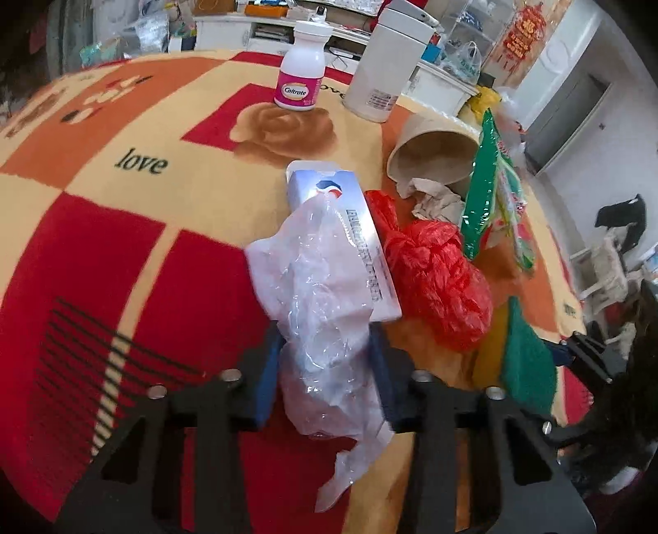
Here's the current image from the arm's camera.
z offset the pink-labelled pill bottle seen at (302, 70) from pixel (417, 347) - 2.4 in
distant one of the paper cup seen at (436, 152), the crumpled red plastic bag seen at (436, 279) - the paper cup
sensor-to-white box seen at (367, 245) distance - 5.7 in
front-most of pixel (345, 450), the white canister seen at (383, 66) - pixel (345, 450)
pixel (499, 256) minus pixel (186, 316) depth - 3.8 in
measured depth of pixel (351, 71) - 49.1 in
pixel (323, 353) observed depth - 4.1 in
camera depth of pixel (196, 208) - 5.9 in
